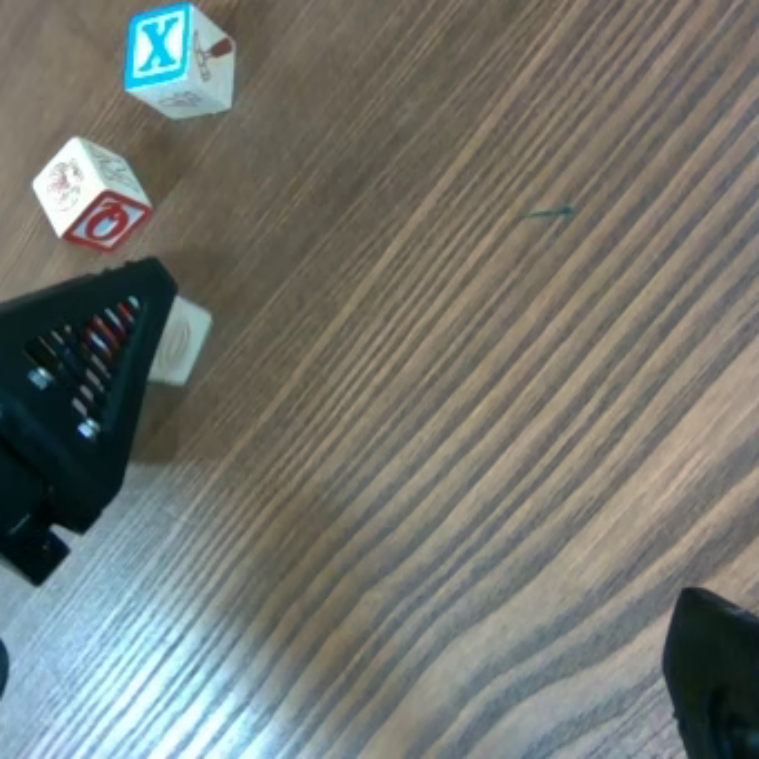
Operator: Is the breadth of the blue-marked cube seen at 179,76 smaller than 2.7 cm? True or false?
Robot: false
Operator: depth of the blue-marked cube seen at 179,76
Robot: 10.2 in
